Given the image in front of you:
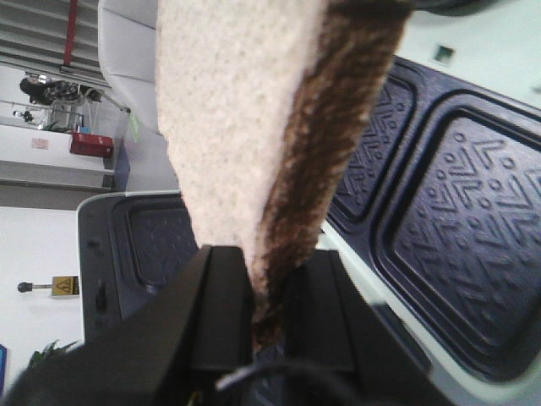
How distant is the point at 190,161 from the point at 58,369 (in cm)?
10.2

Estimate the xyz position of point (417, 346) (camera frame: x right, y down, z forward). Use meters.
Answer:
(0.090, 0.100, 0.259)

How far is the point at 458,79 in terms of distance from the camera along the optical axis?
25.2cm

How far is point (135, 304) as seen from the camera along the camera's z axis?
0.292 m

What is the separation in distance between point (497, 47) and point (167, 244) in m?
0.263

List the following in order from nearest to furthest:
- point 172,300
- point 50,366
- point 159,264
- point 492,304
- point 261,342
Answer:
point 50,366, point 172,300, point 261,342, point 492,304, point 159,264

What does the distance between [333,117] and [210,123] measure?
0.195 ft

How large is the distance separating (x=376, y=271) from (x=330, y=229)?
0.059 metres

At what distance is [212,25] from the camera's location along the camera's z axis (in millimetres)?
120

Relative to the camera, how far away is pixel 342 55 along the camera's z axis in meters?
0.074

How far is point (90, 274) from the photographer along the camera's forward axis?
308mm

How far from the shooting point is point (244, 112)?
0.104m

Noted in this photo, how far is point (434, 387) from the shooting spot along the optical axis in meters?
0.069

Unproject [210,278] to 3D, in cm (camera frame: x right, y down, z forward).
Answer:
(-1.4, 2.2, 9.8)

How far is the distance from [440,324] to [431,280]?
26 mm

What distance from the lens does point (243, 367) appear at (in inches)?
2.96

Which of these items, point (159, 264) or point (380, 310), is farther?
point (159, 264)

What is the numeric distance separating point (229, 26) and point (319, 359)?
82mm

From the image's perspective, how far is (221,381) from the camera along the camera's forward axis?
7.4cm

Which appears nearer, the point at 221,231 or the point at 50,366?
the point at 50,366

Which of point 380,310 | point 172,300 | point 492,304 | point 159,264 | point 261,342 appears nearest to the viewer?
point 172,300

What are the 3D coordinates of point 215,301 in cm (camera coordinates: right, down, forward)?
(-1.2, 2.6, 9.1)

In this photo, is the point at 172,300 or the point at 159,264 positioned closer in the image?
the point at 172,300
